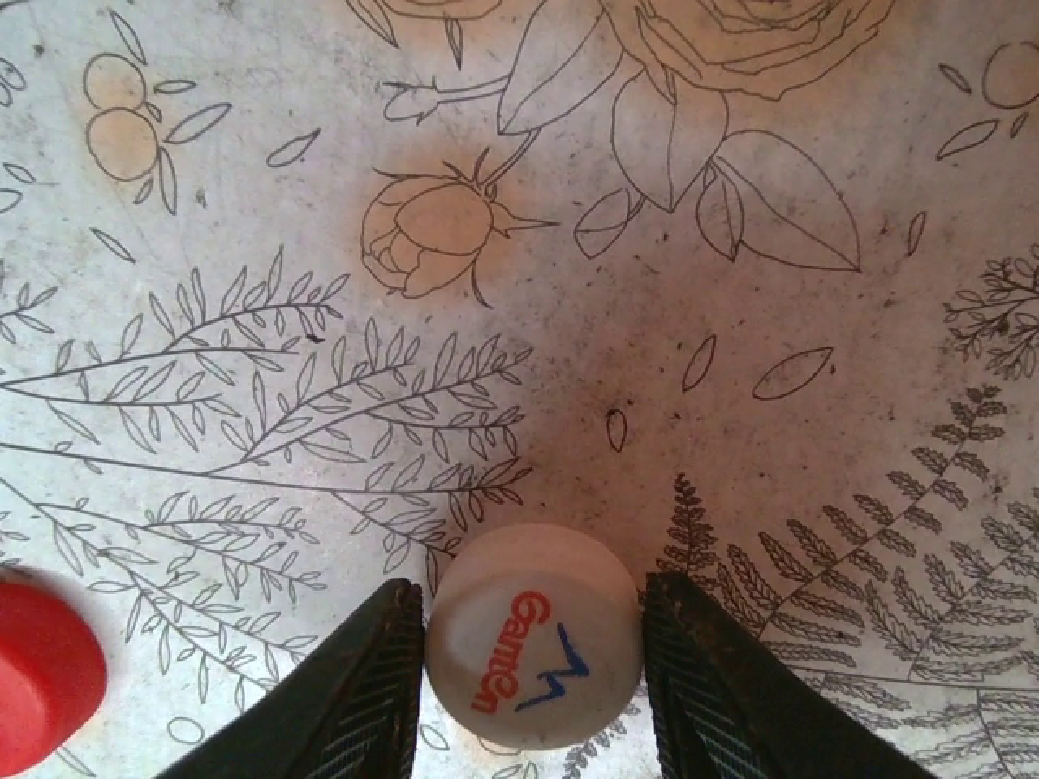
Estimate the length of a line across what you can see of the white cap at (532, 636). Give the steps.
True size ≈ 3.1 cm
Opposite edges: (427, 636), (642, 636)
Apparent size = 642 − 427 = 215 px
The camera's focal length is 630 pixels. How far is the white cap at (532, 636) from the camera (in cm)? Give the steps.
Depth = focal length × true size ÷ apparent size = 630 × 3.1 ÷ 215 = 9.1 cm
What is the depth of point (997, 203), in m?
0.08
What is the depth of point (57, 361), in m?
0.10
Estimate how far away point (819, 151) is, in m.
0.08
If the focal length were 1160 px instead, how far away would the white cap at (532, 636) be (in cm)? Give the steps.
Depth = focal length × true size ÷ apparent size = 1160 × 3.1 ÷ 215 = 16.7 cm
